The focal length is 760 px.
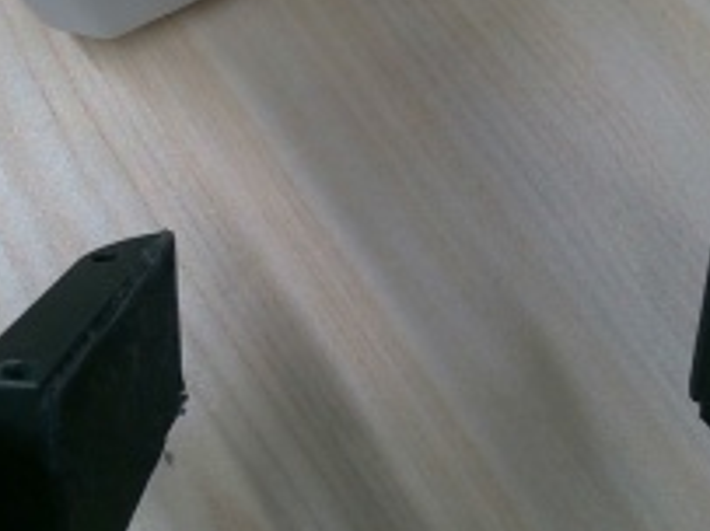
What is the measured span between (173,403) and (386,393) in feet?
0.139

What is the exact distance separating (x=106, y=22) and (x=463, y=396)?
86mm

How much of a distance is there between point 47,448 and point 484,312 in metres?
0.081

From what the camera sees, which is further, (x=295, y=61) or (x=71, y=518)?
(x=295, y=61)

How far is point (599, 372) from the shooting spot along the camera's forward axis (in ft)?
0.420

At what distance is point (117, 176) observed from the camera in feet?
0.438

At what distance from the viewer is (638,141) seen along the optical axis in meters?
0.135

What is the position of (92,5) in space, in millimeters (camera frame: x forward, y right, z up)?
(119, -42, 42)

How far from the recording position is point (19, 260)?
131mm

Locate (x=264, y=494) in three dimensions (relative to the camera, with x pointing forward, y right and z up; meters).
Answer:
(0.124, -0.015, -0.037)

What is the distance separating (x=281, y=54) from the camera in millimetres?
138

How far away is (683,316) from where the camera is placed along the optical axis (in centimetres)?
13.0

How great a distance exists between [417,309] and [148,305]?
5.6 cm

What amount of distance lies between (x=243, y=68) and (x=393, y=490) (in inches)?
3.08

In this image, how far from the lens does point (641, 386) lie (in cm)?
12.8

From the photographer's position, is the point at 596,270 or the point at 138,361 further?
the point at 596,270

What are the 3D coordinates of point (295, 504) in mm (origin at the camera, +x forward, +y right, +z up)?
(124, -9, -38)

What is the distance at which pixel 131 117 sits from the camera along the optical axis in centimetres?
13.6

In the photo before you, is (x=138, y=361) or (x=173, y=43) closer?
(x=138, y=361)

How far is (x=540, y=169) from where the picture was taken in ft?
0.441

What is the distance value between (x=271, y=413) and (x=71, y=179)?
5.4cm
